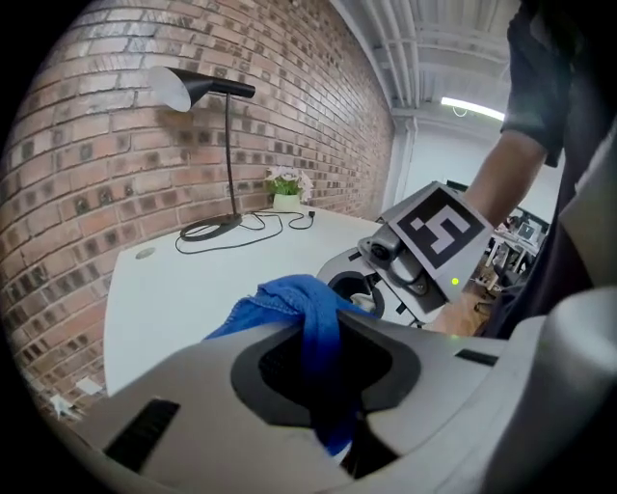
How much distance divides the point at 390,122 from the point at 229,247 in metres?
3.38

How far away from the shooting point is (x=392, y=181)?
3019mm

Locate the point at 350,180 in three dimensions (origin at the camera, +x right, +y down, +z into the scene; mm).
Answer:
(305, -606, 1375)

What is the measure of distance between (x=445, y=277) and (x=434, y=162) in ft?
12.05

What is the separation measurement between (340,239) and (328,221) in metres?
0.17

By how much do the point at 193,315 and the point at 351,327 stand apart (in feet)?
0.67

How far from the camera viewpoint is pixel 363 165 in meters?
1.56

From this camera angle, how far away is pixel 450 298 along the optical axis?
75 millimetres

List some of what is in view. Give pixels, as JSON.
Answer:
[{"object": "blue cloth", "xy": [290, 299]}]

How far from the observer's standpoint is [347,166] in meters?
1.23

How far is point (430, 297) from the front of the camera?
0.323 ft

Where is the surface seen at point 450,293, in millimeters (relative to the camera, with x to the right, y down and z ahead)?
(88, 35, 75)

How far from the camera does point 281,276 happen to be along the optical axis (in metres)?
0.25

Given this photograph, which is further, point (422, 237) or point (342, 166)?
point (342, 166)

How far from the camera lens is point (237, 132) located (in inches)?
16.36

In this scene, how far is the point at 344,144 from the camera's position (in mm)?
1066

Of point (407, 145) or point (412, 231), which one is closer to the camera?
point (412, 231)

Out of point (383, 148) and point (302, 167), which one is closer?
point (302, 167)
